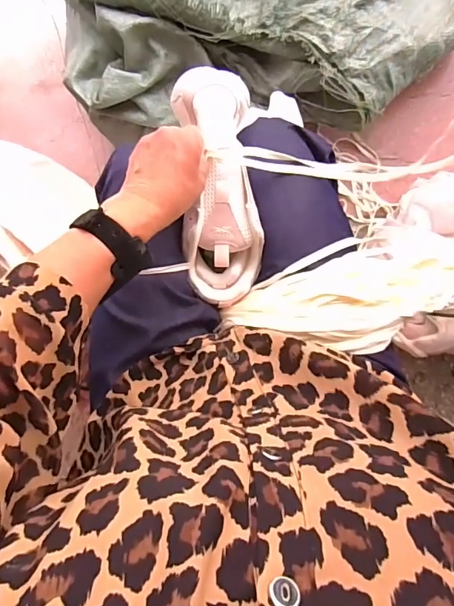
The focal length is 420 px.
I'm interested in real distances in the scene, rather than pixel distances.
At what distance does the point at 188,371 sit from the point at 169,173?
18.4 cm

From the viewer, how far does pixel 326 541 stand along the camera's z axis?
18.9cm

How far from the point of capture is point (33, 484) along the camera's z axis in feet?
0.923

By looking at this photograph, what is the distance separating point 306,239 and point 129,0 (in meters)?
0.508

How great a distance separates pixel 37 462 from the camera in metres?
0.285

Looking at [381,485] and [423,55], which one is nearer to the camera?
[381,485]

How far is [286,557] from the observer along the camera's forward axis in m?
0.183

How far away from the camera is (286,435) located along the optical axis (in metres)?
0.267

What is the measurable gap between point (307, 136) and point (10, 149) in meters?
0.358

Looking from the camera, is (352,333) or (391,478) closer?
(391,478)

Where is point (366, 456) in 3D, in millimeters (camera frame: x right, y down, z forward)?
(76, 83, 235)

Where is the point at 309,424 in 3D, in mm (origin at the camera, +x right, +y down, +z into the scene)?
(53, 77, 275)

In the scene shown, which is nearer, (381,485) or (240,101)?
(381,485)

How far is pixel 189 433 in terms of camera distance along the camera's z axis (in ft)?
0.970

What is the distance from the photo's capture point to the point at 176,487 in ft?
0.715

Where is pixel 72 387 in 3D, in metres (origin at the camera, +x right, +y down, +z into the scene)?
(-0.116, 0.063, 0.319)

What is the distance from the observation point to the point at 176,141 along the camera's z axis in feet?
1.152

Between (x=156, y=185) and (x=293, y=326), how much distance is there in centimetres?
19.2

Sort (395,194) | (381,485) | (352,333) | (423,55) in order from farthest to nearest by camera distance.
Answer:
(395,194) → (423,55) → (352,333) → (381,485)

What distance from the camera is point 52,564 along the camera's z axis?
0.613ft

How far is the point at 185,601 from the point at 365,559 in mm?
75

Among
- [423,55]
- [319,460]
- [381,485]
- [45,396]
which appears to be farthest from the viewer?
[423,55]

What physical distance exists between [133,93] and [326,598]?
737mm
